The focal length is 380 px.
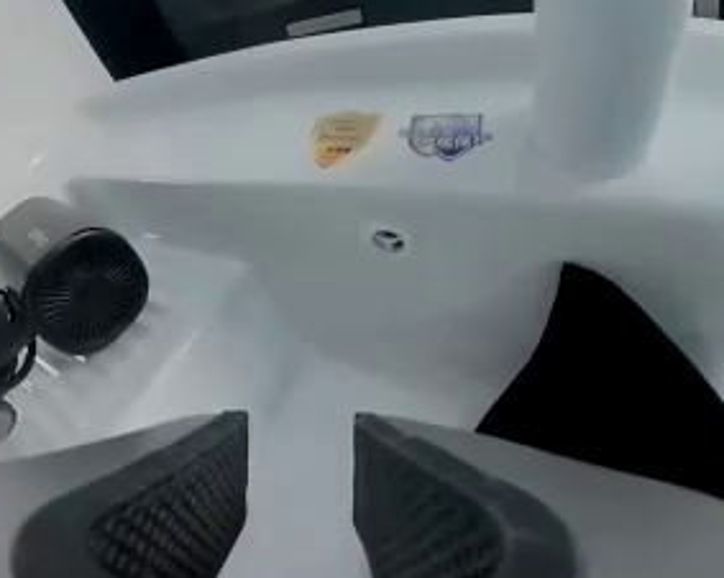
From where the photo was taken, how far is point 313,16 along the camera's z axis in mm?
381

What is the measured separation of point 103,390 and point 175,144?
0.554 ft

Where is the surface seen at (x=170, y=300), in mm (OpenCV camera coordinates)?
(-122, 10, 230)

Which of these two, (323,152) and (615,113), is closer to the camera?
(615,113)

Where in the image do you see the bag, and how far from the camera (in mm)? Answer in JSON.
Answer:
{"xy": [630, 387], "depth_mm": 152}

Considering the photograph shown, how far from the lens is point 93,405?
18.4cm

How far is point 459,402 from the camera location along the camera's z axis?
25.3cm

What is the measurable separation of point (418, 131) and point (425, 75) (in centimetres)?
4.2

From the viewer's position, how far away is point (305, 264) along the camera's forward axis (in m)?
0.23

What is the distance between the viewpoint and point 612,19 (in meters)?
0.09

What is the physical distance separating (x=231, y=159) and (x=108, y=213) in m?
0.14

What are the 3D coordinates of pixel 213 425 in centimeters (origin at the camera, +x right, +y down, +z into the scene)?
(-3.8, 3.8, 9.7)

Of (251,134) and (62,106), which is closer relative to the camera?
(251,134)

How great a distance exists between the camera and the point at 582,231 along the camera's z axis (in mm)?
151

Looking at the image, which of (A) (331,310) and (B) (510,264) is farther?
(A) (331,310)

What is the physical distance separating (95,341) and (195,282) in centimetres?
7.3

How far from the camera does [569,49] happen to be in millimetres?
109

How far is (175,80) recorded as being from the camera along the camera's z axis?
0.26m
